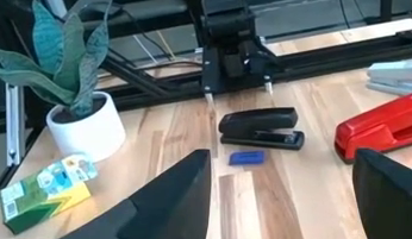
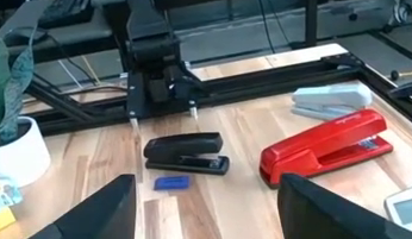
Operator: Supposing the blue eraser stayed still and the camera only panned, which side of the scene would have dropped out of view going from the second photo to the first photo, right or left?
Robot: Right.
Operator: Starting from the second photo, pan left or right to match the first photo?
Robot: Left.
